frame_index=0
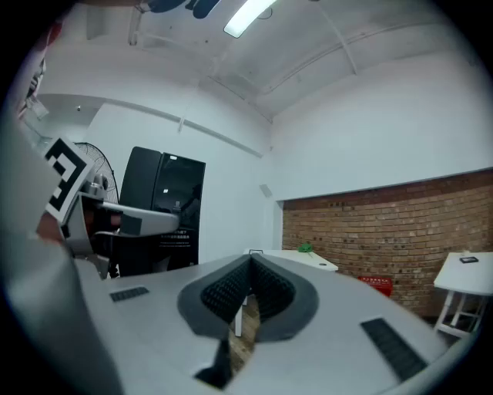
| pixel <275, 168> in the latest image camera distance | 1.84 m |
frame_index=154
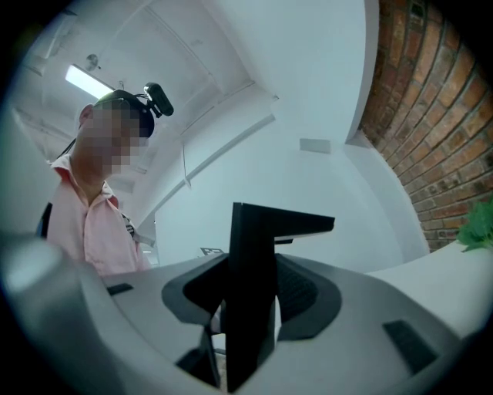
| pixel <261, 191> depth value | 0.93 m |
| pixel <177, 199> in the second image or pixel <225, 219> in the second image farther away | Pixel <177, 199> in the second image |
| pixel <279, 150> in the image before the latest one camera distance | 1.82 m |
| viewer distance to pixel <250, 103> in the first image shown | 1.77 m |
